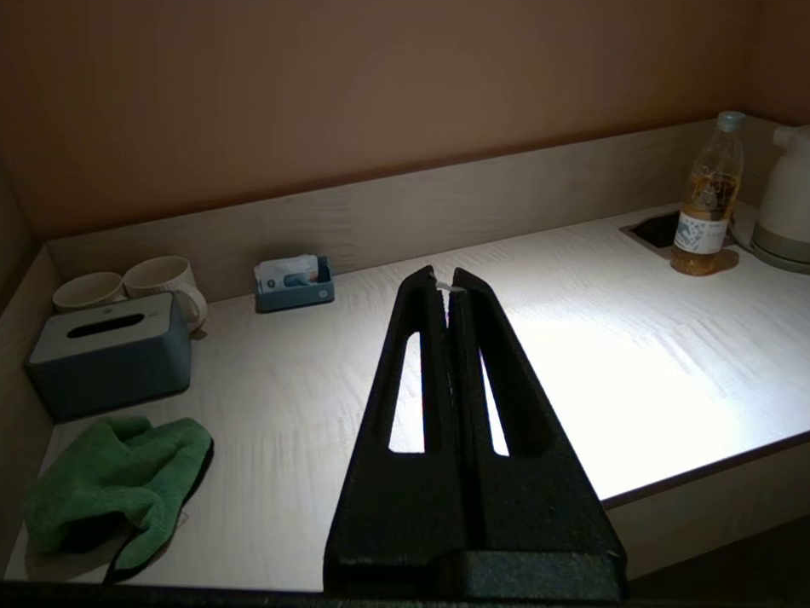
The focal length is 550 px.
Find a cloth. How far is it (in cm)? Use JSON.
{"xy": [124, 477], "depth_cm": 52.6}
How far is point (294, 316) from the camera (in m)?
0.82
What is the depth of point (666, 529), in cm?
57.4
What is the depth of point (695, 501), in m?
0.56
